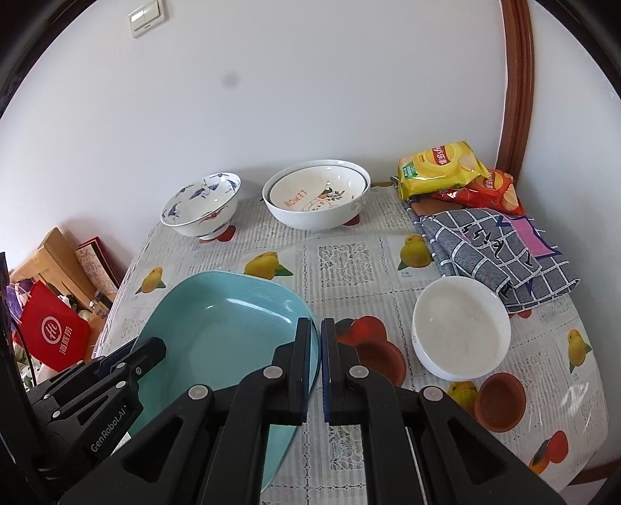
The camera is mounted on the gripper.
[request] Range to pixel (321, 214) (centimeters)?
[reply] 35.6
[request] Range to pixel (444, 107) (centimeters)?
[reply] 40.0
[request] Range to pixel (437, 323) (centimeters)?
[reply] 25.5
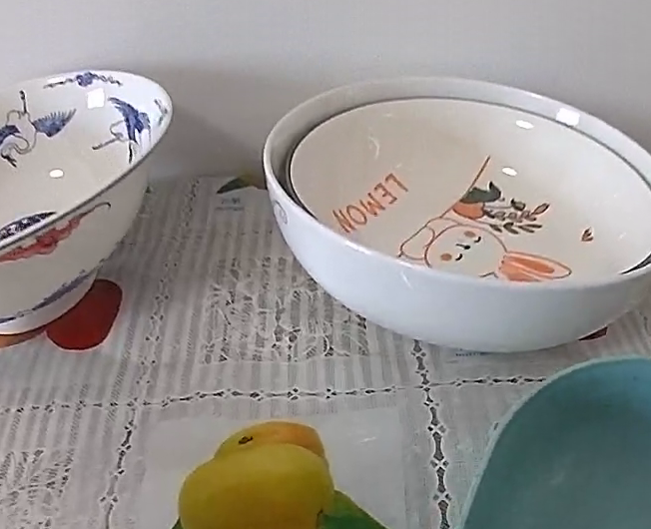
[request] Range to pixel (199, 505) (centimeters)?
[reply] 20.3
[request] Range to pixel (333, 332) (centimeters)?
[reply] 28.1
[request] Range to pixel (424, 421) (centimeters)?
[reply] 23.5
